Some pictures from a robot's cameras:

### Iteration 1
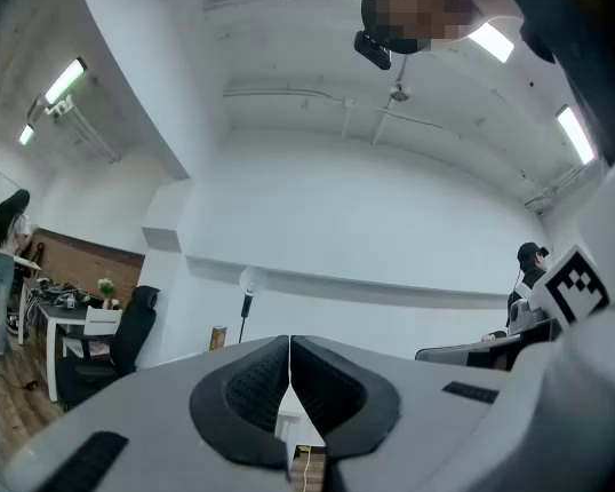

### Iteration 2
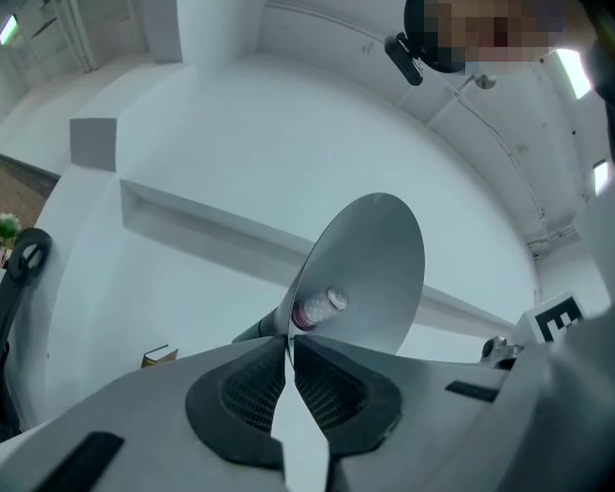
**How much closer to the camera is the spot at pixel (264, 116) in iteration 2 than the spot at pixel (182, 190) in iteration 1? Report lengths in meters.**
0.50

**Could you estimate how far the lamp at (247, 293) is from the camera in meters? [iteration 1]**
0.84

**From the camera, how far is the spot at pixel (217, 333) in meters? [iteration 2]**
0.52

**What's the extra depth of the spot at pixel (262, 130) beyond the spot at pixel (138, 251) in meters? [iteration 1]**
0.56

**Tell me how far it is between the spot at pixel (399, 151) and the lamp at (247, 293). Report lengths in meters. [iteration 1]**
2.20

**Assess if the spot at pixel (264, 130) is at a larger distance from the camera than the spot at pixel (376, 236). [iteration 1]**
Yep

